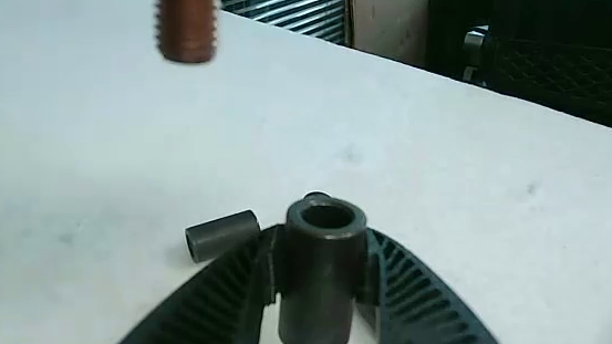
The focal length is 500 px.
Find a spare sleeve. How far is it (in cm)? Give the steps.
Pixel: (221, 237)
Endpoints: (188, 246), (259, 226)
Size in the image = √((259 - 188)² + (246 - 226)²) = 74 px
True size ≈ 3.6 cm
Depth = focal length · true size / size in the image = 500 · 3.6 / 74 = 24.3 cm
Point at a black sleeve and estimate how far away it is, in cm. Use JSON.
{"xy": [321, 282], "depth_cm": 11.9}
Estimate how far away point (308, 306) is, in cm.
12.2
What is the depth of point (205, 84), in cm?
42.0
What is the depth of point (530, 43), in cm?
75.3
